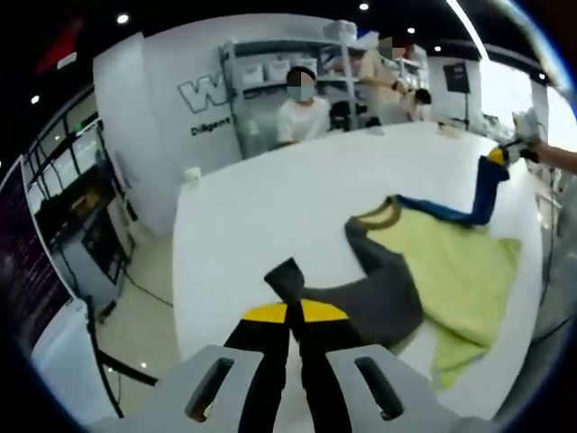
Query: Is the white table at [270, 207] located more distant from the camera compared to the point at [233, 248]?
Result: yes
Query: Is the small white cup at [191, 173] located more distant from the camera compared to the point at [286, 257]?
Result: yes
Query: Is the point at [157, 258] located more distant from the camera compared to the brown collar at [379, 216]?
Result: yes
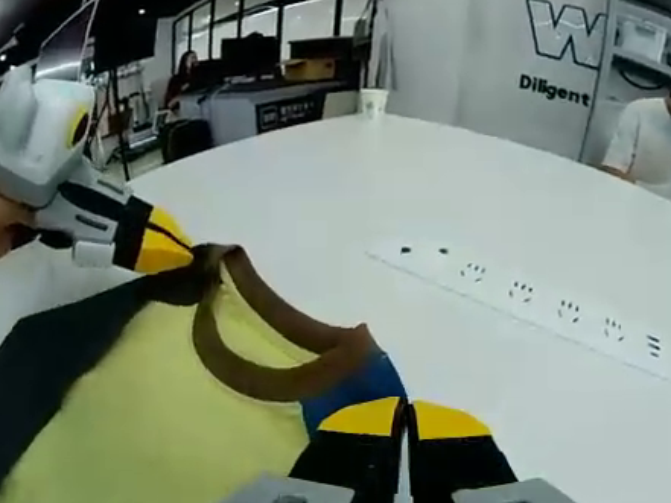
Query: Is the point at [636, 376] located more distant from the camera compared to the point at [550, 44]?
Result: no
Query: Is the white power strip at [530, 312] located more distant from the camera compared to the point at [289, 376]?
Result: yes
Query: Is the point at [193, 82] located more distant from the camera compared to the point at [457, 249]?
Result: yes
